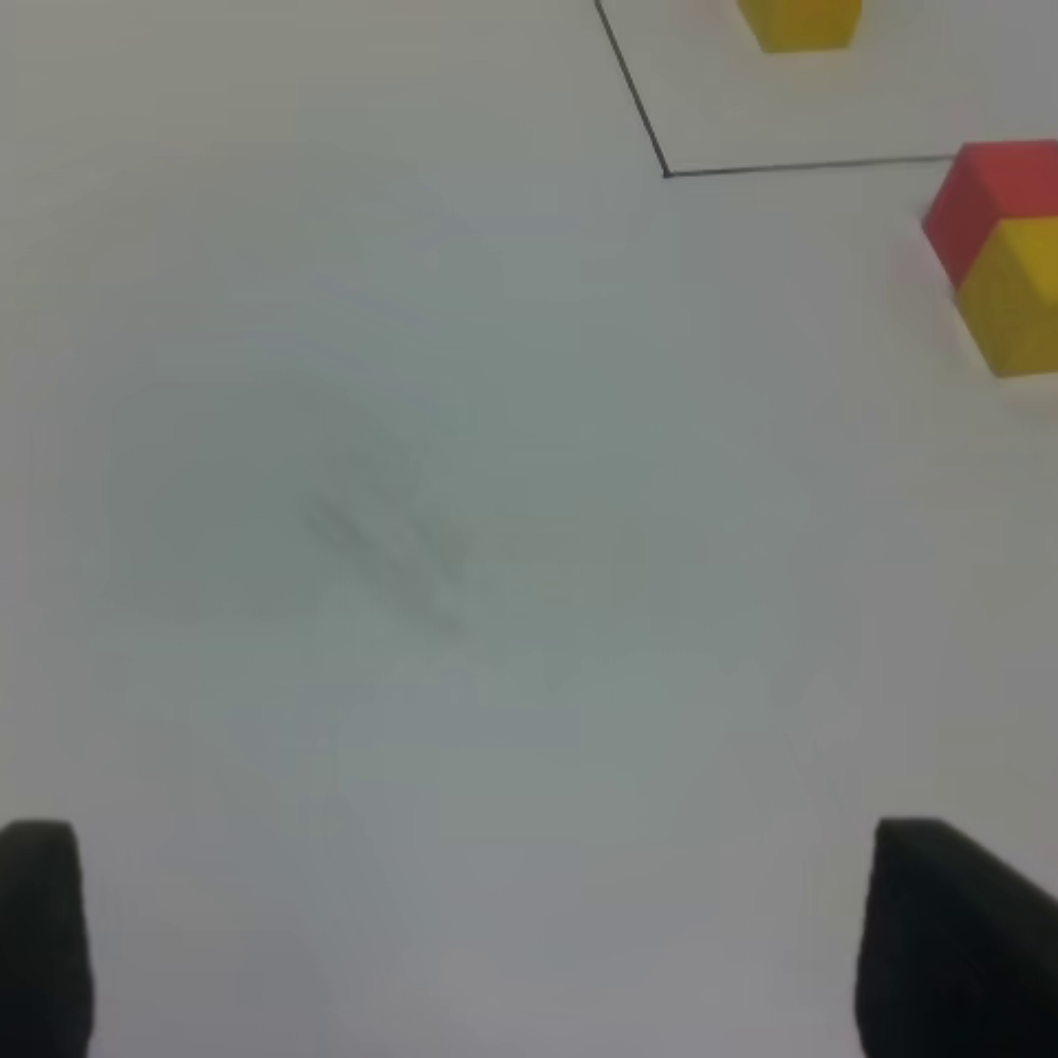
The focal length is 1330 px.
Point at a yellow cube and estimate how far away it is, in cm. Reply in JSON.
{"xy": [1048, 292], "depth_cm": 42.1}
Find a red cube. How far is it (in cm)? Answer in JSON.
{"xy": [999, 181], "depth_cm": 44.2}
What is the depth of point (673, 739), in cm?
35.5
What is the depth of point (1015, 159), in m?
0.446
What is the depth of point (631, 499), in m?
0.397
